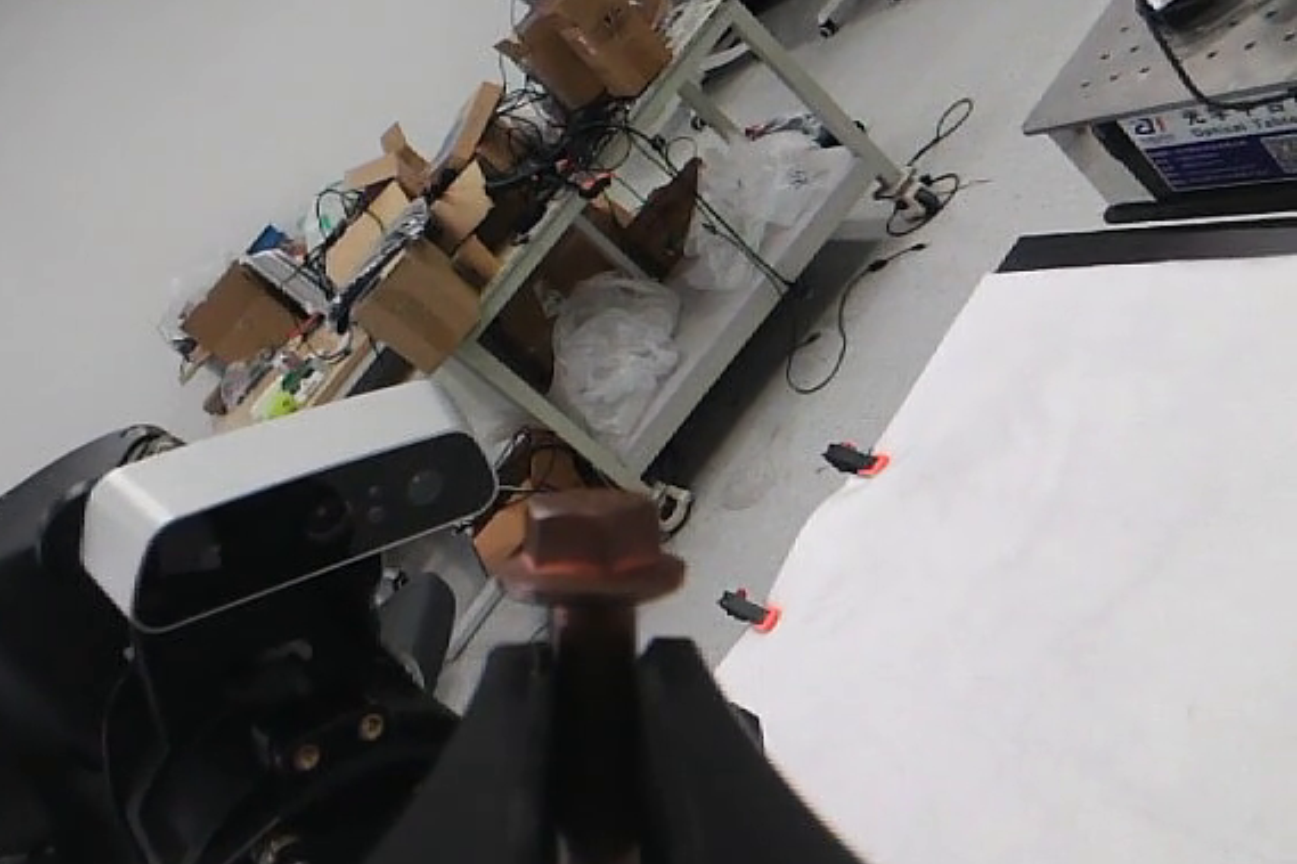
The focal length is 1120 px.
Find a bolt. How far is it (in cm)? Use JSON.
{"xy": [591, 559], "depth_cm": 10.0}
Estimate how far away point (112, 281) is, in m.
3.656
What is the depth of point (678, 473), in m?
2.678
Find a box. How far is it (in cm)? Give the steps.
Pixel: (240, 320)
Endpoints: (211, 354), (270, 290)
Apparent size = √((270 - 211)² + (354 - 290)²) = 87 px
True size ≈ 25.7 cm
Distance from the camera = focal length × true size / apparent size = 1120 × 25.7 / 87 = 330.9 cm
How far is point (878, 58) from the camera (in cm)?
335.2
